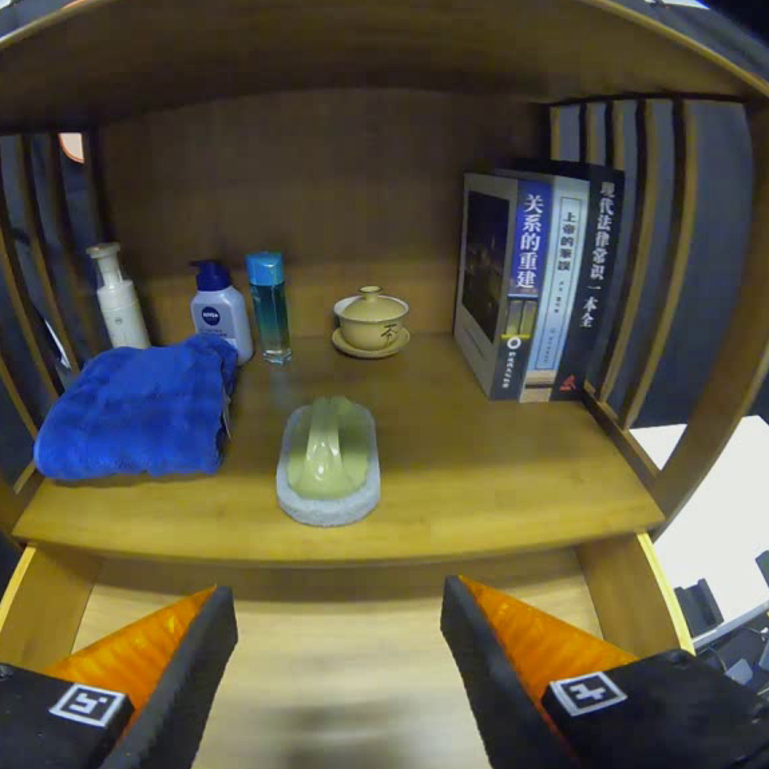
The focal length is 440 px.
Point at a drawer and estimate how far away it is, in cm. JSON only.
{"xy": [324, 672], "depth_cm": 29.4}
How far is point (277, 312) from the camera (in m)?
0.429
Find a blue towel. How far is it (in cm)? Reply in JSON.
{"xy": [141, 411], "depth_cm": 30.9}
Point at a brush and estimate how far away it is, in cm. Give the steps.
Location: (328, 462)
Edge pixels: (278, 461), (379, 461)
Size in the image = 379 - 278 = 101 px
Physical size ≈ 6.8 cm
Depth = focal length · physical size / size in the image = 440 · 6.8 / 101 = 29.6 cm
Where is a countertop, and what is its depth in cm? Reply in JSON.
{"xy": [484, 484], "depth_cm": 30.4}
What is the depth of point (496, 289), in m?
0.349
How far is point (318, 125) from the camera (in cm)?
34.9
